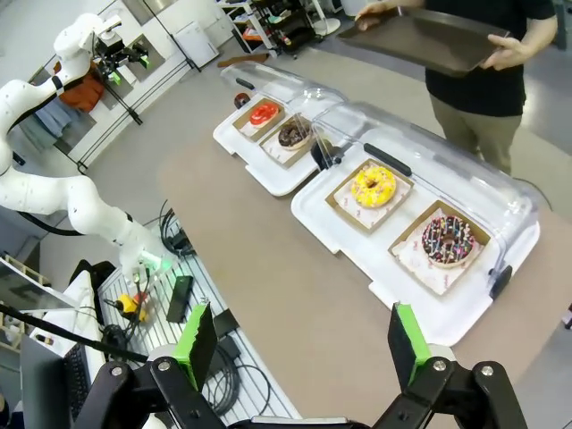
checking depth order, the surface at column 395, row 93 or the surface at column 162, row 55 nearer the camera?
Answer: That's the surface at column 395, row 93.
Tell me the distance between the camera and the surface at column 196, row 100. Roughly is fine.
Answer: I'd say 11 ft.
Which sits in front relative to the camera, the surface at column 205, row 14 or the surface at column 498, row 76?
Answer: the surface at column 498, row 76
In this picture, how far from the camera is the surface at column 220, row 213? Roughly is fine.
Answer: Around 3 ft.
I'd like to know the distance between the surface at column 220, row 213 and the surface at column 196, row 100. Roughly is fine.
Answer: The distance is about 9 ft.
